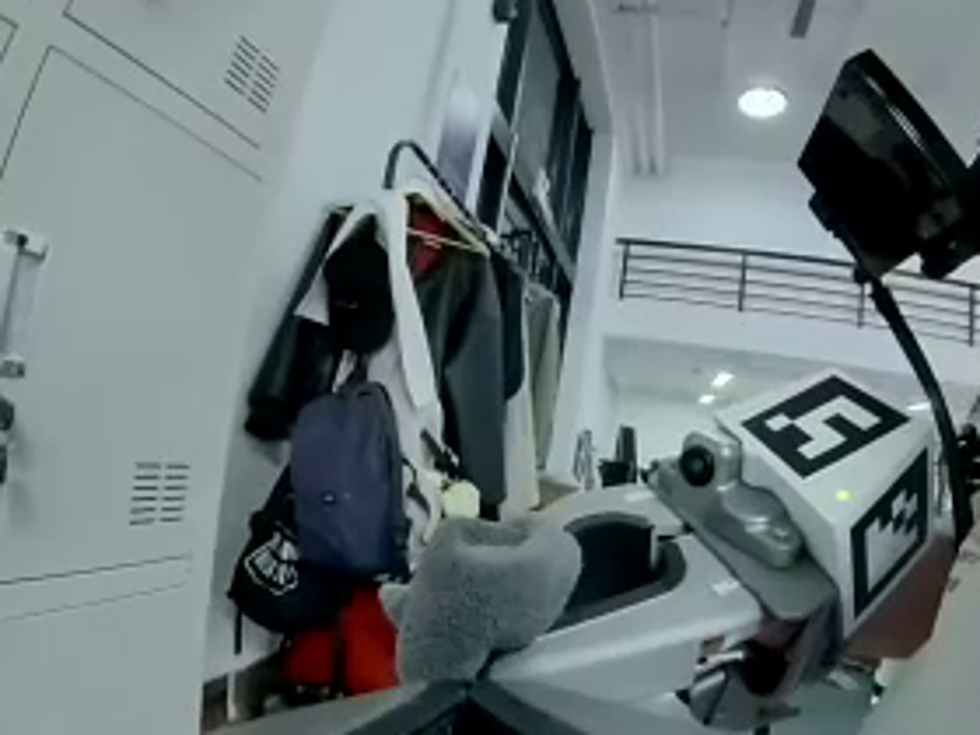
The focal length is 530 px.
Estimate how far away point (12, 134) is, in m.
0.293
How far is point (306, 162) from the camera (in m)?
1.227
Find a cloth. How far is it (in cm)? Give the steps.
Position in the image: (484, 586)
Edge pixels: (393, 600), (568, 600)
Apparent size = 568 − 393 = 175 px
Actual size ≈ 5.1 cm
Distance from the camera = focal length × actual size ÷ apparent size = 530 × 5.1 ÷ 175 = 15.4 cm
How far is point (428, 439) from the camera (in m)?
1.113
